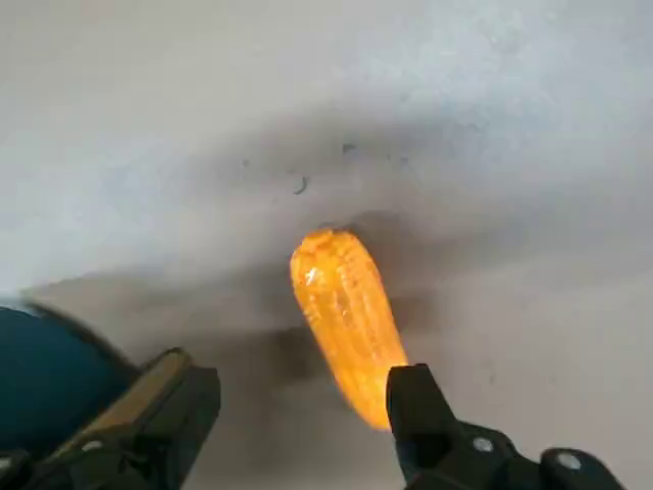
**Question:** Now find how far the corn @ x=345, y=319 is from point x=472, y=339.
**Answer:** 0.089 meters.

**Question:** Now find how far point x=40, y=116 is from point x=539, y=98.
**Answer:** 0.287 meters.

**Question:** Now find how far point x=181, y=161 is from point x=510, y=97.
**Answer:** 0.185 meters.

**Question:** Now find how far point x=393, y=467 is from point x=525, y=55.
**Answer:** 0.270 meters.

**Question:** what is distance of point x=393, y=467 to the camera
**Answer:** 0.280 meters.

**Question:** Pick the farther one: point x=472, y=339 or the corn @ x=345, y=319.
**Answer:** Point x=472, y=339.

